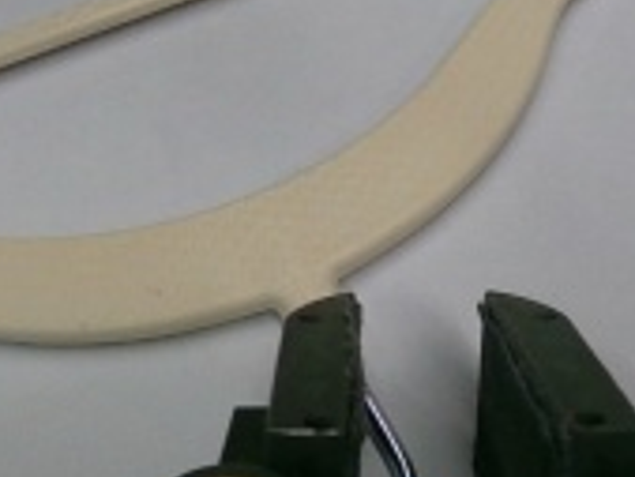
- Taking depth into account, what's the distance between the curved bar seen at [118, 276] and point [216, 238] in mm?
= 15
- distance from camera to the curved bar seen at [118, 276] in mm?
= 122
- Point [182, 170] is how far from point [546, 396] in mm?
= 81
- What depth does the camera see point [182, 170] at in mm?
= 136
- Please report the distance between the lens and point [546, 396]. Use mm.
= 72
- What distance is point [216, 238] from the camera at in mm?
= 125
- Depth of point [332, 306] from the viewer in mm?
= 95
